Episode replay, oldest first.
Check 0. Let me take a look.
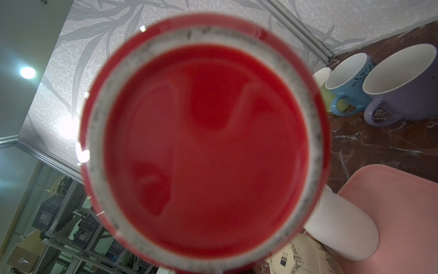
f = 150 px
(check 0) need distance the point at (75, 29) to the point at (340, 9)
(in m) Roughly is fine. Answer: 0.93 m.
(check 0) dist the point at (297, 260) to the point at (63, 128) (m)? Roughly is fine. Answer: 0.92 m.
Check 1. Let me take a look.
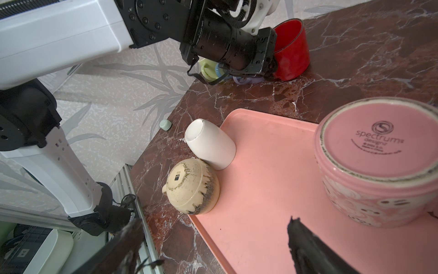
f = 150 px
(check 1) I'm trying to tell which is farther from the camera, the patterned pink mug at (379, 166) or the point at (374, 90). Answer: The point at (374, 90).
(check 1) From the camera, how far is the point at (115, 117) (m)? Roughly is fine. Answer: 0.65 m.
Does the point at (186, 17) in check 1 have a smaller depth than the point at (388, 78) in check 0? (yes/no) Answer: Yes.
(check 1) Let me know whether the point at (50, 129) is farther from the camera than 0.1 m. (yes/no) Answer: Yes.
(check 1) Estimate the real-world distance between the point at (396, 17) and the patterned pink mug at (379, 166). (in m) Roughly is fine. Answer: 0.36 m.
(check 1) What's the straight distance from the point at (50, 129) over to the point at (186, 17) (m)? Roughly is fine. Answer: 0.28 m.
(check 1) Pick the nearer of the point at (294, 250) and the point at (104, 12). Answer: The point at (294, 250).
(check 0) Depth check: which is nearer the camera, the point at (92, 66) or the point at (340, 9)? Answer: The point at (340, 9).
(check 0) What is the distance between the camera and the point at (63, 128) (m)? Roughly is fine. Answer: 0.67 m.
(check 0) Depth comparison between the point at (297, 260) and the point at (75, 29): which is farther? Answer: The point at (75, 29).
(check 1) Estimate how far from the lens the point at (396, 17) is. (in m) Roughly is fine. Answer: 0.29 m.
